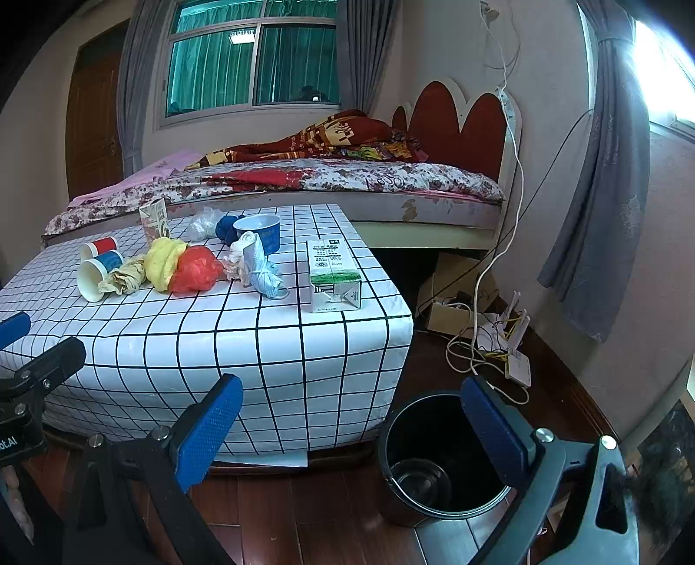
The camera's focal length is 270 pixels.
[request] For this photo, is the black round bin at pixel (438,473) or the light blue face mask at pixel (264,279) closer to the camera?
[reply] The light blue face mask.
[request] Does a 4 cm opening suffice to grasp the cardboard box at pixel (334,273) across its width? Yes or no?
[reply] No.
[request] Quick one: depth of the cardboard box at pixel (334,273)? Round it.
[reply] 28 cm.
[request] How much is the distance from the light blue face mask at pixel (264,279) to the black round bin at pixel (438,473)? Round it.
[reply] 55 cm.
